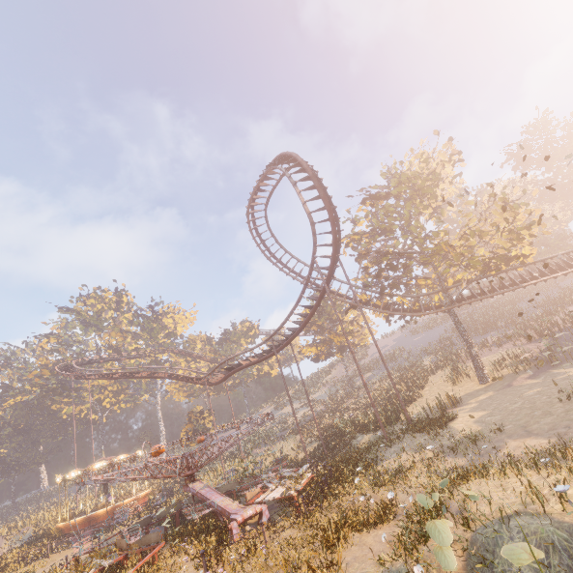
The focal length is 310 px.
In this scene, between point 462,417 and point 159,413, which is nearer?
point 462,417

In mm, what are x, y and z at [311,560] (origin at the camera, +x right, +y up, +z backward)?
(604, -6672, -7597)

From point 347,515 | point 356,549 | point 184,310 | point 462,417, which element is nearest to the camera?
point 356,549

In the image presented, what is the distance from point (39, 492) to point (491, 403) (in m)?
91.6

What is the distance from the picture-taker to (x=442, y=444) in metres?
13.2

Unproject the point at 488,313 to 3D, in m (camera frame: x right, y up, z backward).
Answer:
(32.87, -4.42, -50.95)

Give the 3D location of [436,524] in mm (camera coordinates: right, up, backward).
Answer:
(2372, -3773, -4983)

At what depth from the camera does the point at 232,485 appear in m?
18.5

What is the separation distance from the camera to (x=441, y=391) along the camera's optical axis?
28173 millimetres

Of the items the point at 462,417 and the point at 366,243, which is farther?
the point at 366,243

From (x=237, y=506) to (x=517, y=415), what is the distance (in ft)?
42.2

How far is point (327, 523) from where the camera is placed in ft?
34.5

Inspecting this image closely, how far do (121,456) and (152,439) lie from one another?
42584 millimetres

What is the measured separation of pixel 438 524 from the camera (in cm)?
498

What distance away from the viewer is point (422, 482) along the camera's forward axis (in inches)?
416

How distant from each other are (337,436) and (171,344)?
5379cm

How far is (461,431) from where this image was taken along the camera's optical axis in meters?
13.7

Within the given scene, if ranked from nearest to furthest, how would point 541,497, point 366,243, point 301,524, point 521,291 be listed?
point 541,497, point 301,524, point 366,243, point 521,291

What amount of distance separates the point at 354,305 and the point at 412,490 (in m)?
22.0

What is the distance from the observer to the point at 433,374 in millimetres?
35391

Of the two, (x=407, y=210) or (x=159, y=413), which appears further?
(x=159, y=413)

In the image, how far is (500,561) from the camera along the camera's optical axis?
5.47 meters

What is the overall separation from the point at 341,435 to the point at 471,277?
17.5 metres
